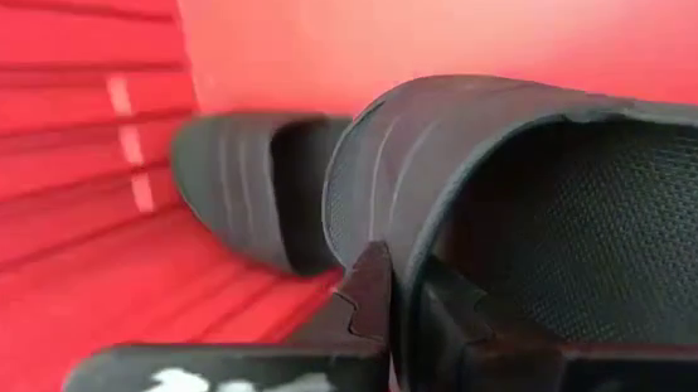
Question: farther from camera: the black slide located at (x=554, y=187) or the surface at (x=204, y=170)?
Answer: surface at (x=204, y=170)

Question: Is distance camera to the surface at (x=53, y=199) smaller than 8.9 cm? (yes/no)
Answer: No

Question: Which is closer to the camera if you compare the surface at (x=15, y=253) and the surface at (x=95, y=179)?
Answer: surface at (x=15, y=253)

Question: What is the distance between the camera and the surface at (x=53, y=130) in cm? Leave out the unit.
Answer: 22.2

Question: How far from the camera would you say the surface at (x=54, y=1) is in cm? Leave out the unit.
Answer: 22.1

